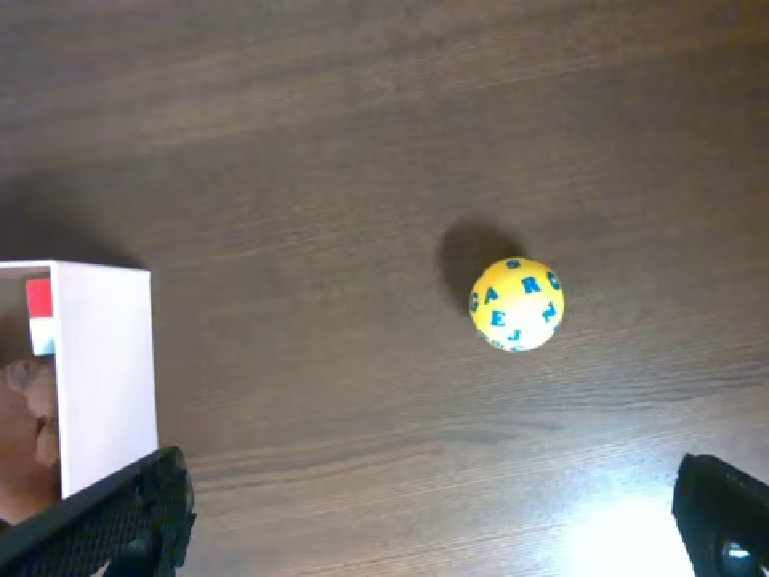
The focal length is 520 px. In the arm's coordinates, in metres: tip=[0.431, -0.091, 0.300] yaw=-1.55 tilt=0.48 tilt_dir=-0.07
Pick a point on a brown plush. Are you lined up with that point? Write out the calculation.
Brown plush: pixel (8, 417)
Spot straight below the gripper: (422, 353)
Gap right in the image ≈ -0.261 m
Gap up in the image ≈ -0.037 m
Image right, in the arm's axes = (cos(yaw), sin(yaw)) = (cos(-1.55), sin(-1.55)) = (0.021, -1.000)
Image up, in the arm's axes = (-sin(yaw), cos(yaw)) = (1.000, 0.021)
Move = gap right × image right + gap up × image up = -0.261 × (0.021, -1.000) + (-0.037) × (1.000, 0.021) = (-0.042, 0.260) m
Goal = tip + move = (0.431, -0.091) + (-0.042, 0.260) = (0.389, 0.169) m
Length of the move = √((-0.042)² + 0.260²) = 0.263 m
Lined up (within 0.02 m)? 0.263 ≥ 0.02, so no
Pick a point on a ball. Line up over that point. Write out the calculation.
Ball: pixel (518, 289)
Spot straight below the gripper: (422, 353)
Gap right in the image ≈ 0.062 m
Gap up in the image ≈ 0.048 m
Image right, in the arm's axes = (cos(yaw), sin(yaw)) = (cos(-1.55), sin(-1.55)) = (0.021, -1.000)
Image up, in the arm's axes = (-sin(yaw), cos(yaw)) = (1.000, 0.021)
Move = gap right × image right + gap up × image up = 0.062 × (0.021, -1.000) + 0.048 × (1.000, 0.021) = (0.049, -0.061) m
Goal = tip + move = (0.431, -0.091) + (0.049, -0.061) = (0.480, -0.152) m
Length of the move = √(0.049² + (-0.061)²) = 0.078 m
Already lined up (within 0.02 m)? 0.078 ≥ 0.02, so no
